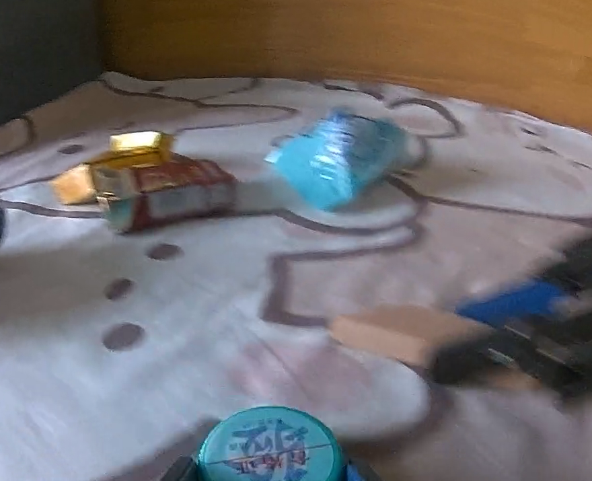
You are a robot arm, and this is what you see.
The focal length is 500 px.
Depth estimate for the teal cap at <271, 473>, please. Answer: 12.5 centimetres
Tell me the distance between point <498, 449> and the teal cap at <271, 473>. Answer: 9.2 centimetres
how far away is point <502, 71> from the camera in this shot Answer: 54.7 centimetres
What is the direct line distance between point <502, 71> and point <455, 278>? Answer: 39.4 centimetres
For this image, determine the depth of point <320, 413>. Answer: 18.1 centimetres
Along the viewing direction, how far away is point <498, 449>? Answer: 16.4 centimetres
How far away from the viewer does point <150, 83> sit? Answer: 70.6 centimetres
